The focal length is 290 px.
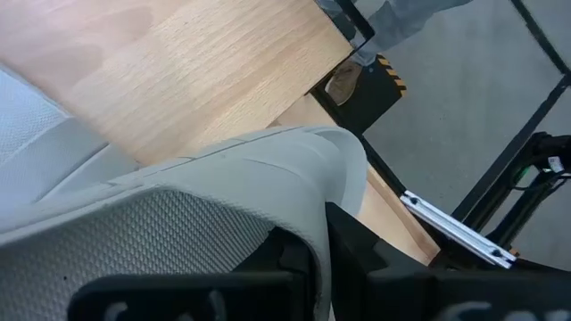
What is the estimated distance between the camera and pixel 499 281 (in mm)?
35

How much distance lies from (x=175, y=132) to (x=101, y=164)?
65mm

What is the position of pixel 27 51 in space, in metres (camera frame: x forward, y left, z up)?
(0.204, 0.186, 0.080)

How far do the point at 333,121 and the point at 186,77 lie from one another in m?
0.244

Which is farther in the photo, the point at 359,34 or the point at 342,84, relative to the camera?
the point at 342,84

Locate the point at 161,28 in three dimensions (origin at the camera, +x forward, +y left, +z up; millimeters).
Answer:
(227, 101, 107)

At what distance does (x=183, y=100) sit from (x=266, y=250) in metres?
0.192

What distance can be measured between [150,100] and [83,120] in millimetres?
49

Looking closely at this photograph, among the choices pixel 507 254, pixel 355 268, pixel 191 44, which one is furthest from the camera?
pixel 507 254

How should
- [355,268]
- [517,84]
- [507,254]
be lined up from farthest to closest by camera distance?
[517,84] > [507,254] > [355,268]

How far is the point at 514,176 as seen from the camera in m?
0.491

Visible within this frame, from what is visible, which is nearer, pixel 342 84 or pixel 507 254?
pixel 507 254

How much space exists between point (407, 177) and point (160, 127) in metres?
1.441

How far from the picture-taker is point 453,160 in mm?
1553

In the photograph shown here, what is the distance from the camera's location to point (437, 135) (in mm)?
1535

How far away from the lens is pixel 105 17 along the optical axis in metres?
0.218

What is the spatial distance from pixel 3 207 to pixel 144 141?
93mm

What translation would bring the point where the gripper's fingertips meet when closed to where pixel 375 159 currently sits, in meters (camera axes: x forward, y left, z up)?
(0.340, -0.125, 0.026)

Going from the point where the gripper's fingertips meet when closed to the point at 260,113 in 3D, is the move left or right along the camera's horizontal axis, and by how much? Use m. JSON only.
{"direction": "left", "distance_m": 0.033}

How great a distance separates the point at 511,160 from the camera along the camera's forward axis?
50.7 centimetres

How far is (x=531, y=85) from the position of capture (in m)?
1.732

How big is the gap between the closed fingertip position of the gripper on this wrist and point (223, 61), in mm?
176

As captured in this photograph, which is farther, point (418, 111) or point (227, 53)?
point (418, 111)

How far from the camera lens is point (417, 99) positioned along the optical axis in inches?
59.65

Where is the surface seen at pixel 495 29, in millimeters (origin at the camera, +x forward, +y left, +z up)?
(1686, -1225, 788)

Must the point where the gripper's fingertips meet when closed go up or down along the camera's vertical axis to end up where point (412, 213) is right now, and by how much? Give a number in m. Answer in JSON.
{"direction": "down", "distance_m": 0.060}

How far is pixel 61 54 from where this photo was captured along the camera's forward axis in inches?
8.22
